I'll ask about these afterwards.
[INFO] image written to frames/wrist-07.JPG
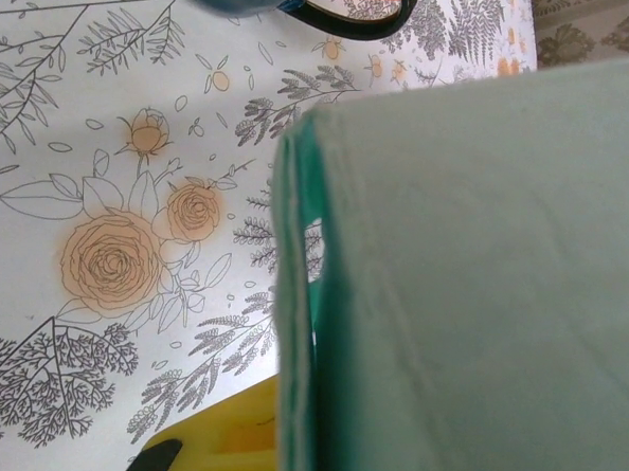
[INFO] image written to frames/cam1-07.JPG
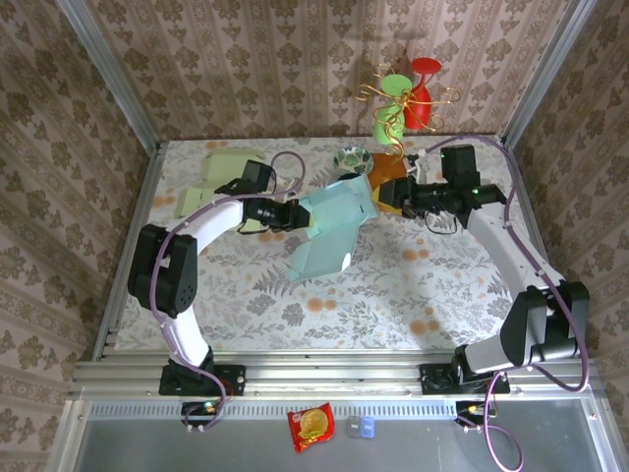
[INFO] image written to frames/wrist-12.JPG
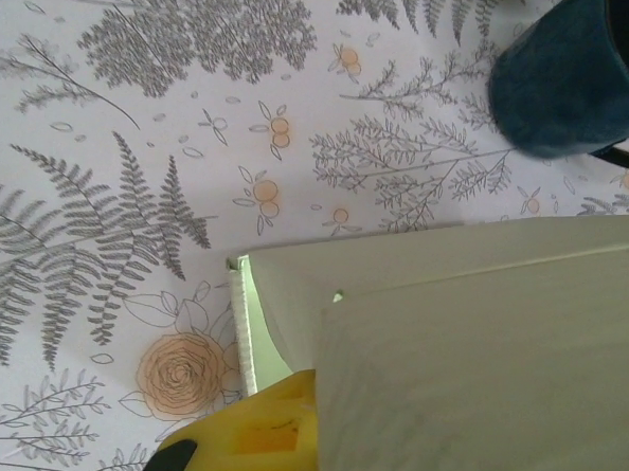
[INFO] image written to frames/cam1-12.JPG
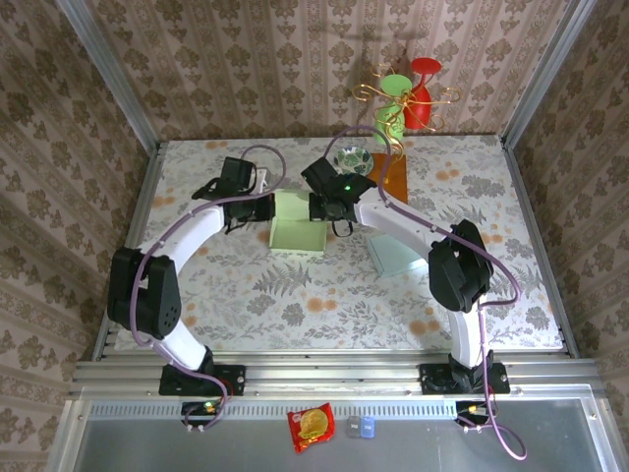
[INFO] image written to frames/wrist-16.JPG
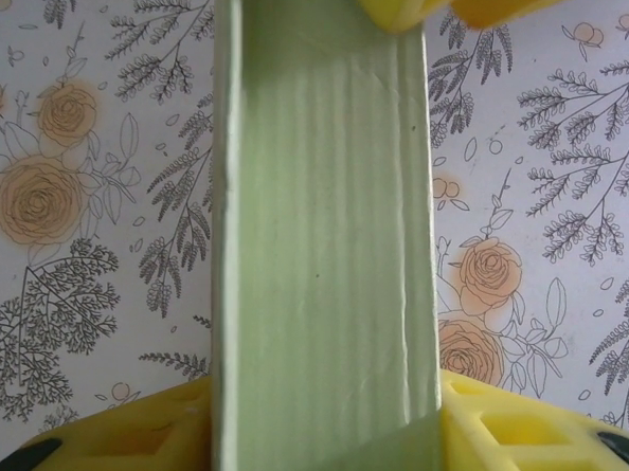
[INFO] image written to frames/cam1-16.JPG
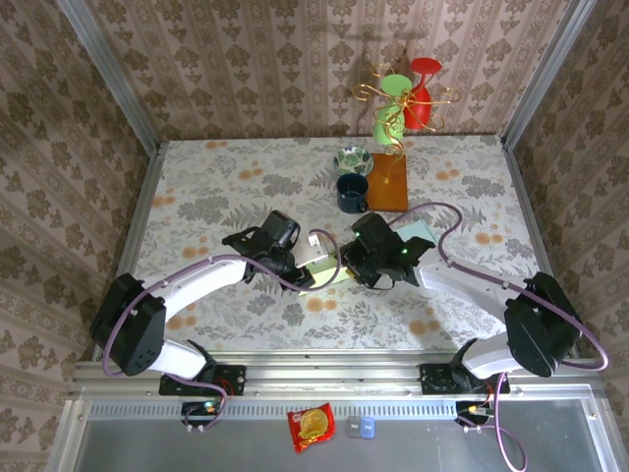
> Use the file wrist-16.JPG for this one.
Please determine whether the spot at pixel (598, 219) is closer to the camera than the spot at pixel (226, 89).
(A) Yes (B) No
B
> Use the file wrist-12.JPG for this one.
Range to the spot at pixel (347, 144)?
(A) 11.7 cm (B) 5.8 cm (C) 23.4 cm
C
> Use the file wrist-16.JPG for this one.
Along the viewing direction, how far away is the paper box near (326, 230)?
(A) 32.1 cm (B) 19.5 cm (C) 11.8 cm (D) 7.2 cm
D
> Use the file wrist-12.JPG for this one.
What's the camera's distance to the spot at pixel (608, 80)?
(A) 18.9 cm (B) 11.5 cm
A
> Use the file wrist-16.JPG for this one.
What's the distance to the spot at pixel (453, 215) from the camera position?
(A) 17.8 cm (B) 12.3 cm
A
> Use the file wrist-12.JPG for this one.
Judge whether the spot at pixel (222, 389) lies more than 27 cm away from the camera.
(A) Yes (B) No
B
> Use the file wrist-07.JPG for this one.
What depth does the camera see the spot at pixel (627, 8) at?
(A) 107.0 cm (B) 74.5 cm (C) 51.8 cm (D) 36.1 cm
C
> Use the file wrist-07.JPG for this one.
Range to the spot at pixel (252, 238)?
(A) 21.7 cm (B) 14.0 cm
A
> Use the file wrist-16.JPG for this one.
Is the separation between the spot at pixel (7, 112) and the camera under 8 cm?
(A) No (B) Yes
A
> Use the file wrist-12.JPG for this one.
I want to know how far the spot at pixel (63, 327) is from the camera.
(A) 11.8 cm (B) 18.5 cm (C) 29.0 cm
B
